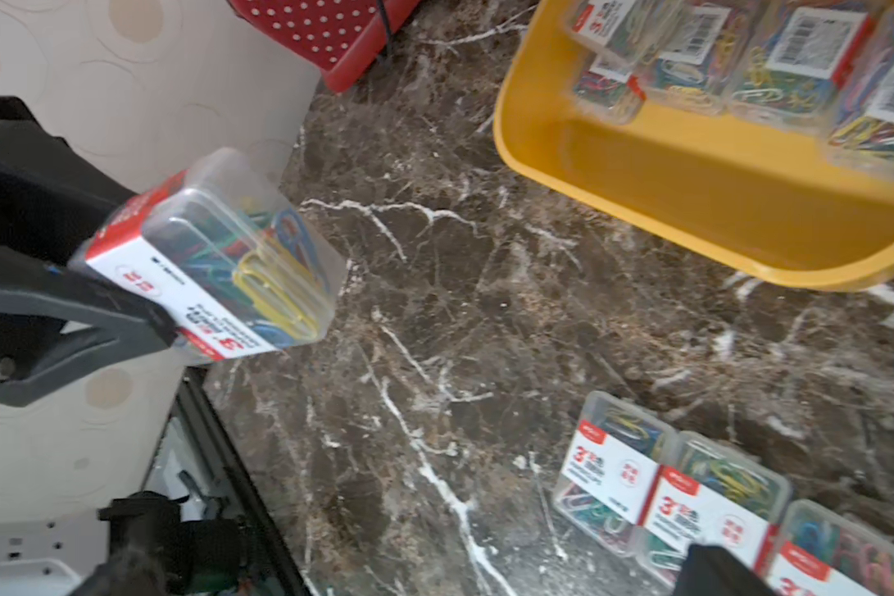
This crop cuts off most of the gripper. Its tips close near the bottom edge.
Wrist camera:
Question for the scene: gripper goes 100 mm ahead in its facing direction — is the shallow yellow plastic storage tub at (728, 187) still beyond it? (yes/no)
Yes.

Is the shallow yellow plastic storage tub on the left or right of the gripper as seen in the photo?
Right.

